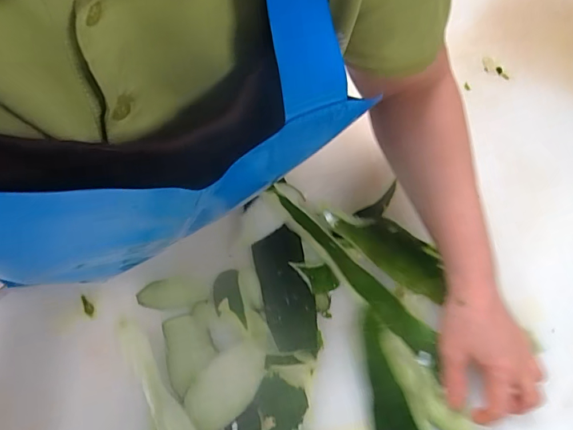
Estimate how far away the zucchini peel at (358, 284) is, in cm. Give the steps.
Edges: (271, 189), (437, 349)
True size ≈ 24.0 cm
Size in the image = √((437 - 271)² + (349 - 189)²) = 231 px
Focal length ≈ 430 px
Depth = focal length · true size / size in the image = 430 · 24.0 / 231 = 44.7 cm
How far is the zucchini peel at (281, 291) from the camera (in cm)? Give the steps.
Edges: (283, 225), (313, 357)
True size ≈ 13.9 cm
Size in the image = √((313 - 283)² + (357 - 225)²) = 135 px
Depth = focal length · true size / size in the image = 430 · 13.9 / 135 = 44.3 cm
